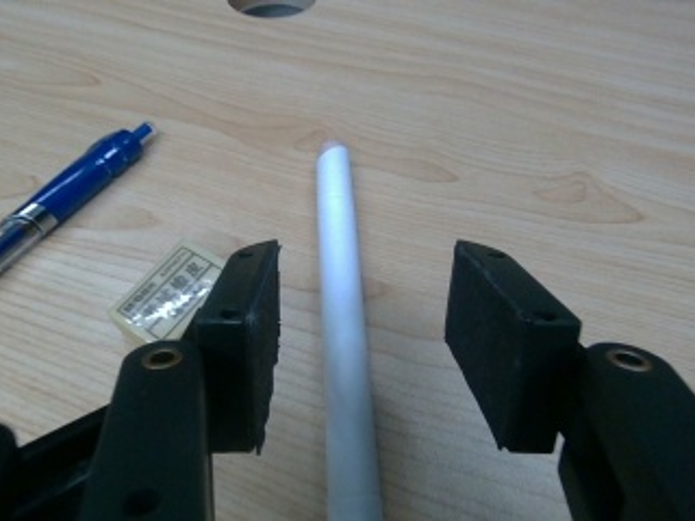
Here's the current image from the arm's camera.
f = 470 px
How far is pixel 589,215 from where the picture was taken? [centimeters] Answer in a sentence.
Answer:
Looking through the camera, pixel 589,215 is about 17.6 centimeters away.
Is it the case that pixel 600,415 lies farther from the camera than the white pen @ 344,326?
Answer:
No
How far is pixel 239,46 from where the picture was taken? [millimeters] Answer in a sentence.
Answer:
The depth of pixel 239,46 is 228 millimeters.
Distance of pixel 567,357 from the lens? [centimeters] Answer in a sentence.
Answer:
Pixel 567,357 has a depth from the camera of 7.4 centimeters.
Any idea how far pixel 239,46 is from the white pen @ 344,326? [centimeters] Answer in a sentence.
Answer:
The actual distance between pixel 239,46 and the white pen @ 344,326 is close to 16.4 centimeters.
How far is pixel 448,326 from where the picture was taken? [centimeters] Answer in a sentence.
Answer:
From the lens, pixel 448,326 is about 10.9 centimeters away.
